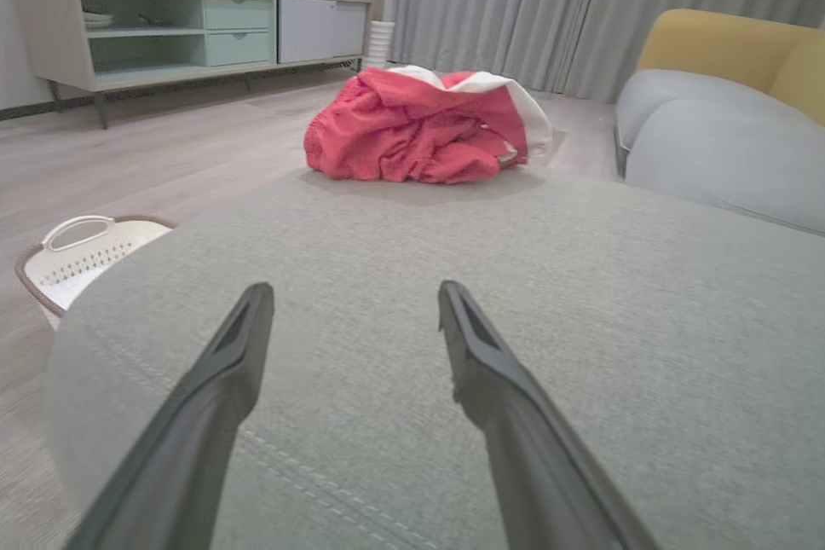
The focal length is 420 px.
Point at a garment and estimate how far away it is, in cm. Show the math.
Location: (418, 124)
Endpoints: (311, 121), (525, 131)
Span in the image = sqrt((525 - 311)^2 + (131 - 121)^2) = 214 px
Physical span ≈ 21.5 cm
Depth = focal length * physical span / span in the image = 420 * 21.5 / 214 = 42.2 cm
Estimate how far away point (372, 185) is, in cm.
40.0
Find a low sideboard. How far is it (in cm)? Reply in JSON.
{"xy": [183, 30], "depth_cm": 176.2}
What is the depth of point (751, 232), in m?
0.356
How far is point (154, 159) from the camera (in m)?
1.411
